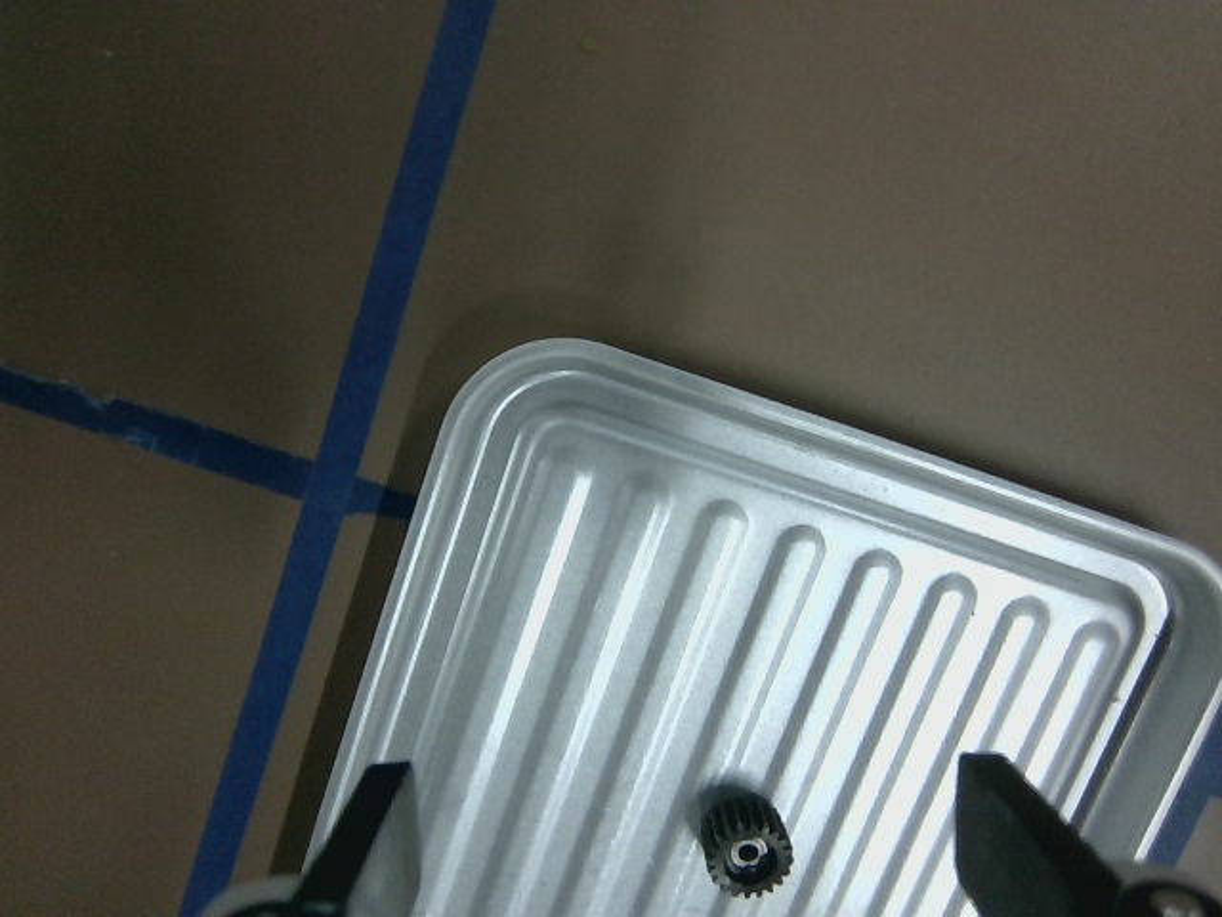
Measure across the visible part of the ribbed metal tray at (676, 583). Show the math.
Real span ~ 20.3 cm
Edge pixels: (392, 591), (1150, 839)
Span in pixels = sqrt((1150 - 392)**2 + (839 - 591)**2) = 798 px
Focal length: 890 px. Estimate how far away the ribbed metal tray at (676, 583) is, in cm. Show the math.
Distance from the camera = focal length * real span / span in pixels = 890 * 20.3 / 798 = 22.6 cm
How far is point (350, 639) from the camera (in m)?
0.214
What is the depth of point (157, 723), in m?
0.216
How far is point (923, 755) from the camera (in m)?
0.225
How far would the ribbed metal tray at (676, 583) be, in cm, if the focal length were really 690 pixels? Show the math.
Distance from the camera = focal length * real span / span in pixels = 690 * 20.3 / 798 = 17.6 cm
